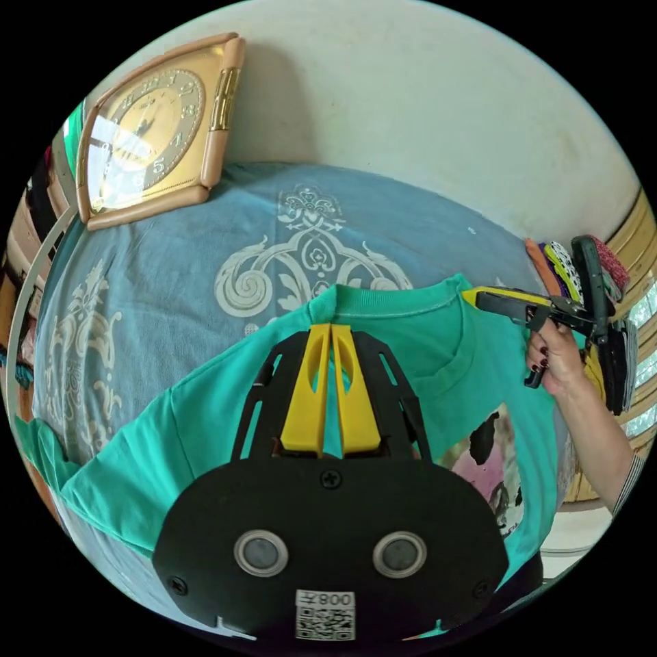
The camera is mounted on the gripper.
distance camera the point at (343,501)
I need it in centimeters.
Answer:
Roughly 4.2 centimeters.
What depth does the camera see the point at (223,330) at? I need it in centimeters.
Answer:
Roughly 25.7 centimeters.
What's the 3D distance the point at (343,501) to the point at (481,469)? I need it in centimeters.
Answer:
Roughly 39.0 centimeters.
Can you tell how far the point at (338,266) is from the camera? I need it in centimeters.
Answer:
Roughly 33.4 centimeters.
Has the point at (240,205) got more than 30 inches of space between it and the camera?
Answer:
Nope.
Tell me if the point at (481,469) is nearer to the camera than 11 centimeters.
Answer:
Nope.
